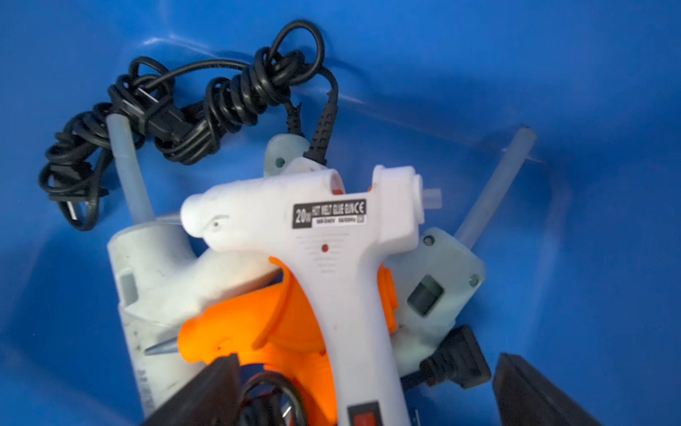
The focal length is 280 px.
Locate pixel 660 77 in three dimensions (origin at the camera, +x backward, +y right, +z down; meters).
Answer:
(-0.105, 0.127, -0.050)

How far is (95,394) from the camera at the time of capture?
7.46 inches

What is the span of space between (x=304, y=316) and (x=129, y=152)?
5.70 inches

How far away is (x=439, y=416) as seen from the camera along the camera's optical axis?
16.0cm

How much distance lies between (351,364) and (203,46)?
0.694 ft

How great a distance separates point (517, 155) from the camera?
0.152 m

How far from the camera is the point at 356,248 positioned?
0.096 metres

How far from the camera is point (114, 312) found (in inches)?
7.75

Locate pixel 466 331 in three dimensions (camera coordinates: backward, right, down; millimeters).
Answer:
(-137, 62, 54)

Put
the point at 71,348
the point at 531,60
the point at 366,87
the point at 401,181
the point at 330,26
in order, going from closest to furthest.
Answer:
the point at 401,181 < the point at 531,60 < the point at 330,26 < the point at 366,87 < the point at 71,348

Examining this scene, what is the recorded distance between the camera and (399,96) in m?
0.169

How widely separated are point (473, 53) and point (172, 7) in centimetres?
18.1

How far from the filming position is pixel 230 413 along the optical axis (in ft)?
0.294

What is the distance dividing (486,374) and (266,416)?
0.329 feet

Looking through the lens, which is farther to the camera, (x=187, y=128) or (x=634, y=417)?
(x=187, y=128)

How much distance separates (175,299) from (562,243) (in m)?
0.206

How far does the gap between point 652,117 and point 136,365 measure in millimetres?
255

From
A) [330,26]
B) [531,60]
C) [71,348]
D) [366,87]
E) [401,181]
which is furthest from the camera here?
[71,348]

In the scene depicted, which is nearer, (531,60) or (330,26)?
(531,60)

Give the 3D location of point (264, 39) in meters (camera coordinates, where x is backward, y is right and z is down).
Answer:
(-0.172, -0.045, -0.097)

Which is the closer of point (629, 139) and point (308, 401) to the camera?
point (308, 401)

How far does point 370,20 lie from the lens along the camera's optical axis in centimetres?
13.3

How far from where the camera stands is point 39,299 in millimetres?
206
